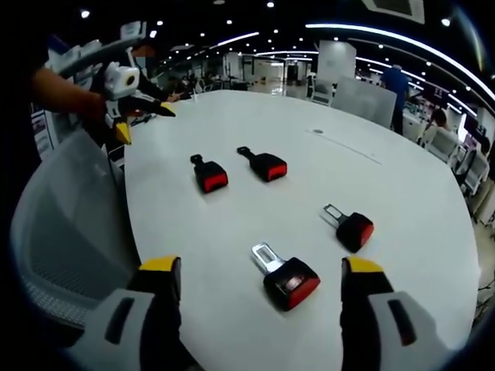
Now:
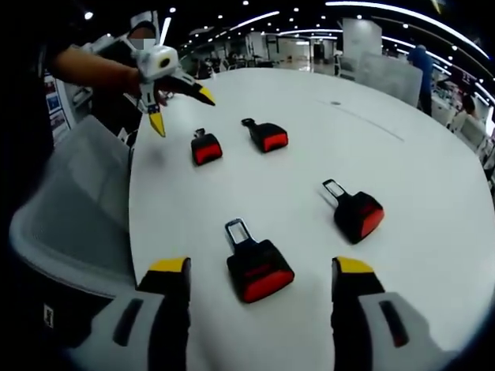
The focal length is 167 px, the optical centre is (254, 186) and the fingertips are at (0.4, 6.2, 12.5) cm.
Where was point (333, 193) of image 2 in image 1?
[333, 216]
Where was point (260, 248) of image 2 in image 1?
[290, 264]
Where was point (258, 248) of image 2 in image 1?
[288, 264]
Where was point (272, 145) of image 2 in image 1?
[274, 175]
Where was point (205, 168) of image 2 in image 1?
[214, 196]
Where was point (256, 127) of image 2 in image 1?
[255, 157]
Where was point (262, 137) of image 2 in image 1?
[266, 169]
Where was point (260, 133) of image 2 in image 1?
[264, 165]
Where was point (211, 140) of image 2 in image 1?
[216, 168]
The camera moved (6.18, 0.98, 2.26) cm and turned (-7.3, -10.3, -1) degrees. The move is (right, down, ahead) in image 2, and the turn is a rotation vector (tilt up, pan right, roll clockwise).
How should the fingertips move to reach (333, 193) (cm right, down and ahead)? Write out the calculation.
Match in image 1: (333, 216)
Lens distortion: too large to triangulate
Depth ≈ 18.7 cm
Right of the camera ≈ 9.6 cm
Down from the camera ≈ 0.9 cm
From the fingertips = (right, down, depth) − fingertips = (9.6, 0.9, 18.7) − (0.4, 6.2, 12.5) = (9.2, -5.3, 6.2) cm
If I closed now, would that point be between the fingertips? no
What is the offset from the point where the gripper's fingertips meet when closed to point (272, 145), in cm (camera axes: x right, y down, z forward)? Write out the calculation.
Match in image 1: (274, 175)
Lens distortion: small
Corrected for the turn = (274, 175) rotated by (7.3, 10.3, 1) degrees = (307, 153)
Disparity in x = 307 − 272 = 35 px
Pixels from centre = 307 − 254 = 53 px
Depth = (focal length × move right − pixels from centre × move ahead) / disparity = (167 × 6.18 − 53 × 2.26) / 35 = (1032.06 − 119.78) / 35 = 912.28 / 35 = 26.1 cm
Right of the camera ≈ 2.9 cm
Down from the camera ≈ -6.6 cm
From the fingertips = (right, down, depth) − fingertips = (2.9, -6.6, 26.1) − (0.4, 6.2, 12.5) = (2.5, -12.8, 13.6) cm
If I closed now, would that point be between the fingertips? no
